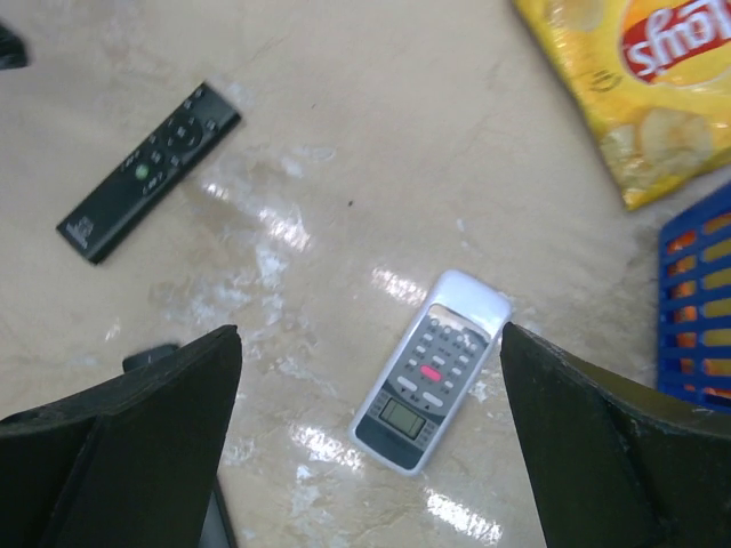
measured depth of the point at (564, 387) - 3.9in
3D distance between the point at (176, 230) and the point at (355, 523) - 9.4in
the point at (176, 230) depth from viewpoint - 12.8in
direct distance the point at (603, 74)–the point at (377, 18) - 6.7in
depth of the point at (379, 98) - 13.1in
